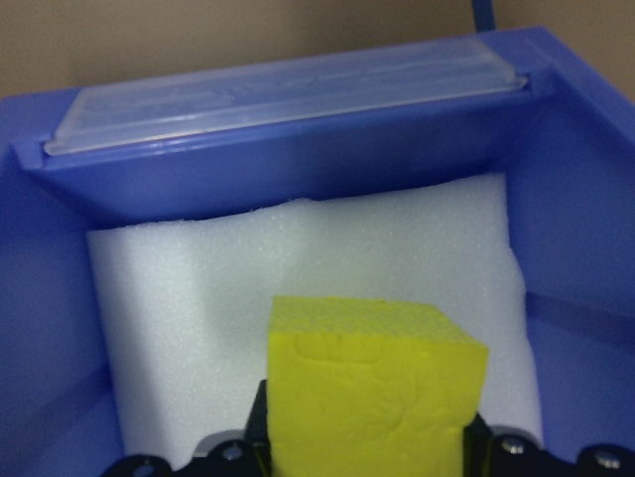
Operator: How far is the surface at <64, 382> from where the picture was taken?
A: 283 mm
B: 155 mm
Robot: B: 155 mm
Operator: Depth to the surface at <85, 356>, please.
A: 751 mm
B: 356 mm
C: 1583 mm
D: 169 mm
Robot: D: 169 mm
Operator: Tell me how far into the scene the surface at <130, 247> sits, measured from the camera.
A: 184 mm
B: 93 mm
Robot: A: 184 mm
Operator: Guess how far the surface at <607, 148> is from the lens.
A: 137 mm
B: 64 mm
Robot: A: 137 mm
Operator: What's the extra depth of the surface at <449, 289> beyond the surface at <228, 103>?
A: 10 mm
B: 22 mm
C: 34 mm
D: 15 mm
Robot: C: 34 mm
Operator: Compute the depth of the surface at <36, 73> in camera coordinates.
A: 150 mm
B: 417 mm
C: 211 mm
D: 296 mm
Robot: C: 211 mm
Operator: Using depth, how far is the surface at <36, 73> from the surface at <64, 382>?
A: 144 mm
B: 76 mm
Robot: A: 144 mm
